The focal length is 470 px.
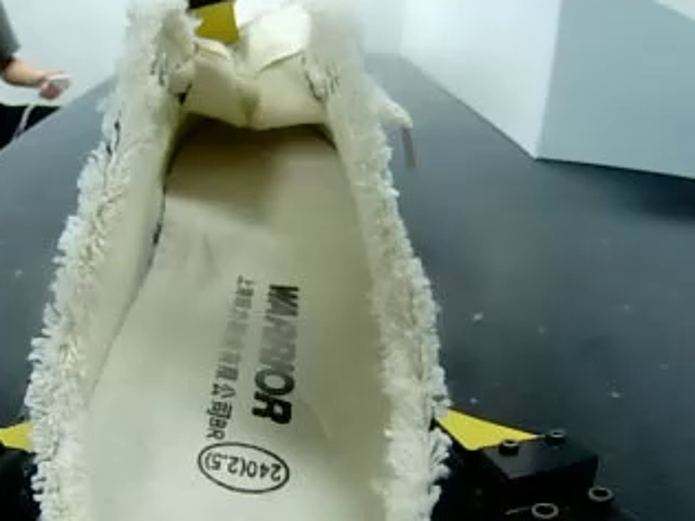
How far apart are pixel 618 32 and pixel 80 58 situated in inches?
61.48

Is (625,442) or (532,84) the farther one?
(532,84)

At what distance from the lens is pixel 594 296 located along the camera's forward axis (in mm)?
188

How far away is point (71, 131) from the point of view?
301 millimetres

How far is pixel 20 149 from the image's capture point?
0.883ft

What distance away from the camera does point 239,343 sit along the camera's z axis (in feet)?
0.37

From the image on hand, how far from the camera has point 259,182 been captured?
6.59 inches

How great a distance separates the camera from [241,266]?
13.5 cm

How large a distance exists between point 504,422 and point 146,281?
0.369ft

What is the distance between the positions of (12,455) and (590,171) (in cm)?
37.0

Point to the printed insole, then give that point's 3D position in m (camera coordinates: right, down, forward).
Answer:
(250, 369), at (-0.022, 0.026, 0.106)

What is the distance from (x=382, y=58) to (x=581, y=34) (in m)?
0.36

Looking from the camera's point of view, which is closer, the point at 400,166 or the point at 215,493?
the point at 215,493

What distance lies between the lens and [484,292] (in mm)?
183

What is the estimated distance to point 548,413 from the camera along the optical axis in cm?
13.4

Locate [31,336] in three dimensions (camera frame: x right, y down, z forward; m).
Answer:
(-0.106, 0.027, 0.131)

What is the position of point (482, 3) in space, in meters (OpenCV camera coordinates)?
(0.132, -0.227, 0.365)

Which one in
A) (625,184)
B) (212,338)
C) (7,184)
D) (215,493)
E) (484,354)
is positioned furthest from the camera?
(625,184)
